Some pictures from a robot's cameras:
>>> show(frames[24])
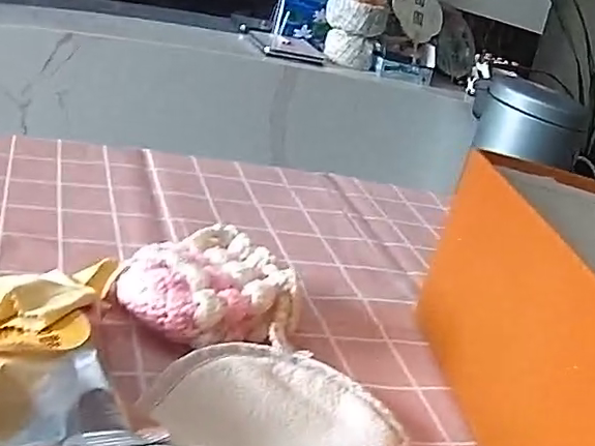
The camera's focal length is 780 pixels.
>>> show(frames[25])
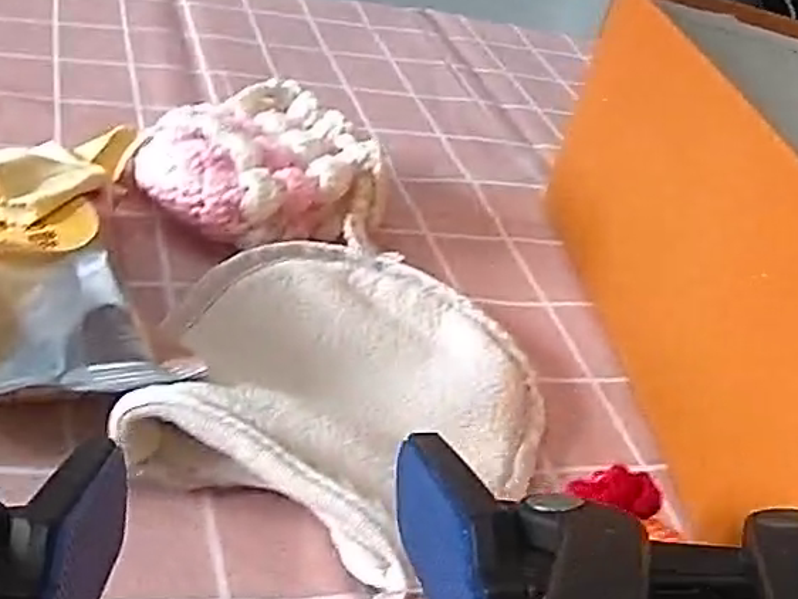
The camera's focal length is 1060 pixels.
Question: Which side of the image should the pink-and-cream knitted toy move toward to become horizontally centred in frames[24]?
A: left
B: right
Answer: B

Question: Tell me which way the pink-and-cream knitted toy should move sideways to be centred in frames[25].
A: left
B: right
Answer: B

